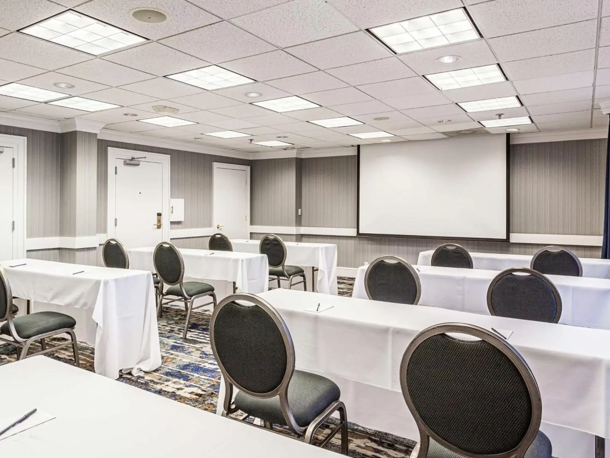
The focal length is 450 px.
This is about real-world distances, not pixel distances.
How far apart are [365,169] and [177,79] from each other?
5121mm

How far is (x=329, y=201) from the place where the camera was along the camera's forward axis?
9.33m

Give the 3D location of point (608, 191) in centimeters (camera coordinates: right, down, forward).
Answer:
(356, -45, 568)

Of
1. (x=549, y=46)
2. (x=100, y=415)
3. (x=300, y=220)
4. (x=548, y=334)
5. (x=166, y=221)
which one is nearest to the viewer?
(x=100, y=415)

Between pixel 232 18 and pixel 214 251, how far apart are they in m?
3.43

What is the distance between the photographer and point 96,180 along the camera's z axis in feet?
20.8

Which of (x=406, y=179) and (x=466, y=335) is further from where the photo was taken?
(x=406, y=179)

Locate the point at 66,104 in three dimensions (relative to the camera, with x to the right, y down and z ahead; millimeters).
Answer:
(-2790, -1454, 5027)

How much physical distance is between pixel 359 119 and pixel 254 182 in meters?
4.25

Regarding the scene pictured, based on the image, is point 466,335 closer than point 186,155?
Yes

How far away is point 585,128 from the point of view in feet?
22.8

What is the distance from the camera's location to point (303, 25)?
2.92 metres

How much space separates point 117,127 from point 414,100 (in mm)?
4234

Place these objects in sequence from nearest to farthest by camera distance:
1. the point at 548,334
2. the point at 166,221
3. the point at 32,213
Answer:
1. the point at 548,334
2. the point at 32,213
3. the point at 166,221

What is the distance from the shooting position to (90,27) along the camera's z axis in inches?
113

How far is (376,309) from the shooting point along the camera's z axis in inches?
108

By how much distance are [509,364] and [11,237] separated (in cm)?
608

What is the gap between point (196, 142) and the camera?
317 inches

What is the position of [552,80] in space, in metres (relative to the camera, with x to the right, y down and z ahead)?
(2.26, -1.37, 4.33)

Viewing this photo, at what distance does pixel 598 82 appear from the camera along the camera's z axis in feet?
14.5

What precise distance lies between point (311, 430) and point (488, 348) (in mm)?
788

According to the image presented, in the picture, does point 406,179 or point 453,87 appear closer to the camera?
point 453,87

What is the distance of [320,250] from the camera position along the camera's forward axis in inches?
257
